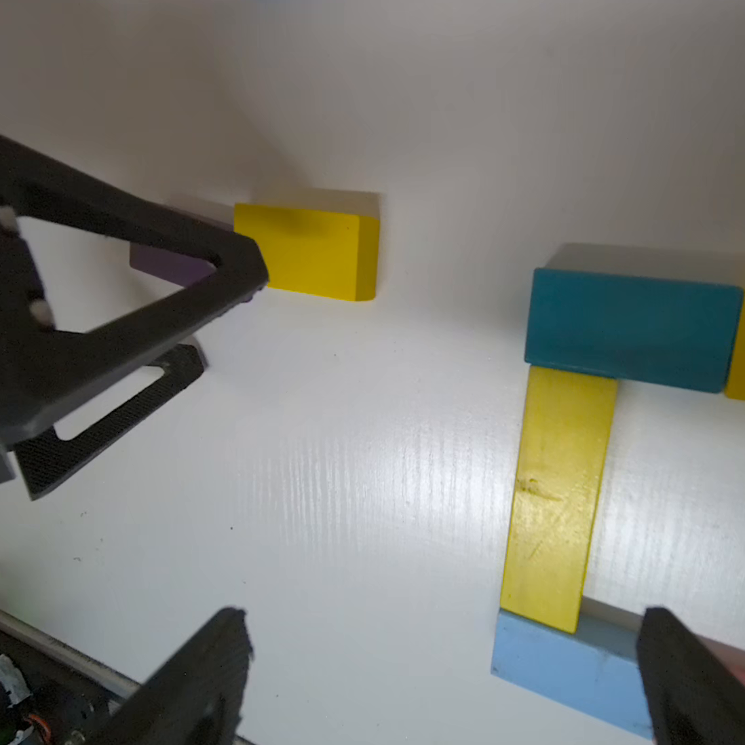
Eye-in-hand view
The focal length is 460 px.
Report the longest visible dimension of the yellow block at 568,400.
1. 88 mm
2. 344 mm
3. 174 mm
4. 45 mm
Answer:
1
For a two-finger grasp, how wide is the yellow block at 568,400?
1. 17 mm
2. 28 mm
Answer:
2
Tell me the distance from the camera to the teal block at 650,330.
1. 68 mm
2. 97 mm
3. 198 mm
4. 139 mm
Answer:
4
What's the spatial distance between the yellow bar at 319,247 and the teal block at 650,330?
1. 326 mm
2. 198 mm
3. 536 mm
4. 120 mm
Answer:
4
